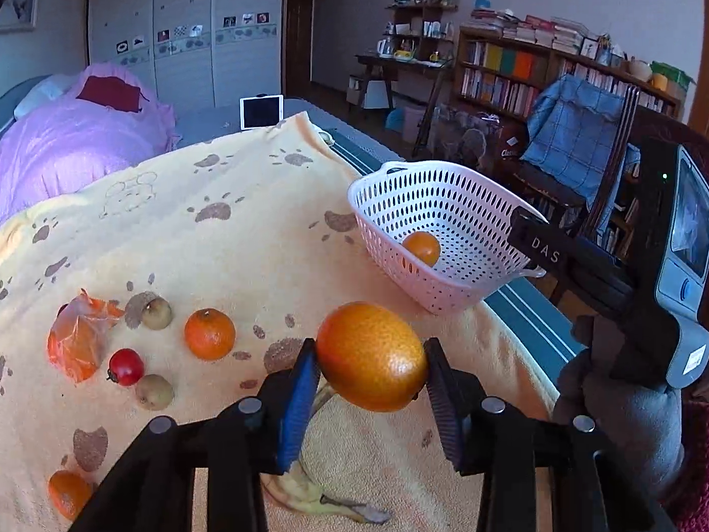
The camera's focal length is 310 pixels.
Q: With the camera turning rightward, would whatever is at the centre of the current view leave the shot later or earlier than the red tomato near (125, 369)?
A: Later
Q: Would the red tomato near (125, 369) have to move leftward in the picture to reach its centre?
A: No
Q: Suppose a leash fixed at the camera lets a toy go as far as the red tomato near (125, 369) at most. Could the toy get to the orange near (372, 360)?
A: Yes
Q: If the gripper always grabs whichever remaining object is closest to the camera, would it grab the orange near (372, 360) earlier than the red tomato near (125, 369)?
A: Yes
